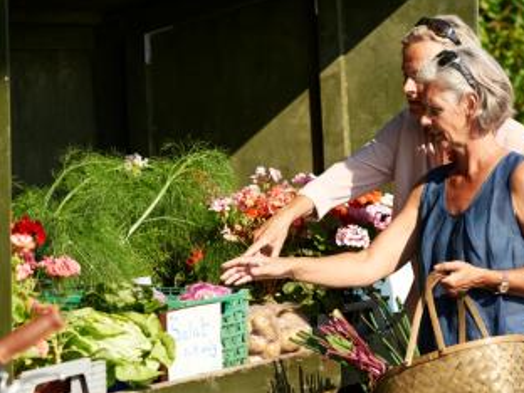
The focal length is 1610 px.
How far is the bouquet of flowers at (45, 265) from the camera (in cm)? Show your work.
Edges: (24, 215), (24, 322)
True size ~ 32.6 cm
Apparent size = 322 - 215 = 107 px
Distance = focal length * true size / apparent size = 1610 * 32.6 / 107 = 490.5 cm
